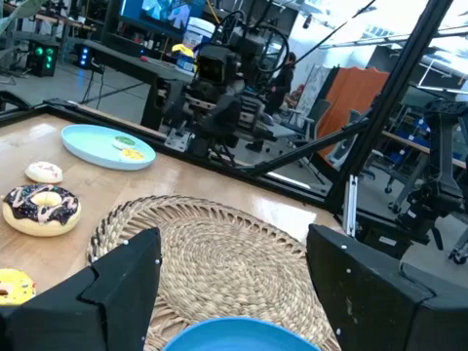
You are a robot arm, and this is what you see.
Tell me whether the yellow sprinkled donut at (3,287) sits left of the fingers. Yes
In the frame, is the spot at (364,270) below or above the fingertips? The spot at (364,270) appears below the fingertips in the frame.
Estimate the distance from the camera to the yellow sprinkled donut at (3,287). Around 256 mm.
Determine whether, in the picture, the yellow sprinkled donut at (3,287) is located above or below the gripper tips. The yellow sprinkled donut at (3,287) appears below the gripper tips in the picture.
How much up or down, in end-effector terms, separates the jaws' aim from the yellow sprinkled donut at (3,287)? Nudge it 115 mm down.
